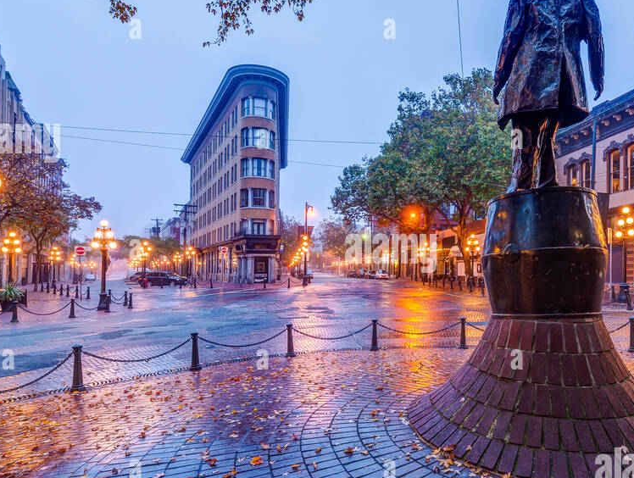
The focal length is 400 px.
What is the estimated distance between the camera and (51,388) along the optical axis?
7.57 metres

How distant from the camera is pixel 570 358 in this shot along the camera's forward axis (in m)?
3.49

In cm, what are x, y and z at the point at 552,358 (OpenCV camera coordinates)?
(235, 119, 354)

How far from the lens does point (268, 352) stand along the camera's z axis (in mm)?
9737

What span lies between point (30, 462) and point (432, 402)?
4291 mm

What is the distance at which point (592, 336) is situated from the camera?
11.8 ft

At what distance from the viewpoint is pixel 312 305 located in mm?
22286

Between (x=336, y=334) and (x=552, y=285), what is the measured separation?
9140 mm

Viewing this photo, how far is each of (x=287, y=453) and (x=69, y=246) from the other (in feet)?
296

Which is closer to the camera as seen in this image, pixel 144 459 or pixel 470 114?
pixel 144 459

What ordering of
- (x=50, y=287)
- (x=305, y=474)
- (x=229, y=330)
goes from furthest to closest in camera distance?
(x=50, y=287)
(x=229, y=330)
(x=305, y=474)

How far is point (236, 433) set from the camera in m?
4.80

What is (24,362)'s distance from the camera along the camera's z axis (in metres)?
10.0

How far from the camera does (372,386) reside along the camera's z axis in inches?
248

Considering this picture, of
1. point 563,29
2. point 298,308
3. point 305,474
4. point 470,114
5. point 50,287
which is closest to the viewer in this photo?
point 305,474

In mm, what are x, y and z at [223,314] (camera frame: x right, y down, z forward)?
(-3890, 3509, 18731)

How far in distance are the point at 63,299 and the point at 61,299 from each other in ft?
0.57

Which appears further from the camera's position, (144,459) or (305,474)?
(144,459)

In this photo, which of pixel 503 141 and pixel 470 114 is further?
pixel 470 114

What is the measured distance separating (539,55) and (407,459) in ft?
14.7

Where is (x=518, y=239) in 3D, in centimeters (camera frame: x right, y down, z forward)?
(221, 1, 409)

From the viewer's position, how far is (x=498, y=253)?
427 centimetres

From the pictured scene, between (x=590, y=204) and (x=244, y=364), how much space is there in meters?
7.26
